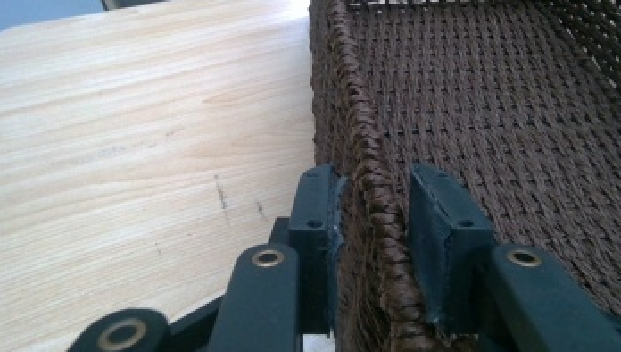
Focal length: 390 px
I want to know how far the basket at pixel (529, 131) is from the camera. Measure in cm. 27.2 centimeters
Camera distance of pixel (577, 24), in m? 0.340 meters
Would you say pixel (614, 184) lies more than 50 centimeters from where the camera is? No
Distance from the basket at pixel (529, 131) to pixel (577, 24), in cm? 15.5 centimeters
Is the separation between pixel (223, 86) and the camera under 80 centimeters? Yes
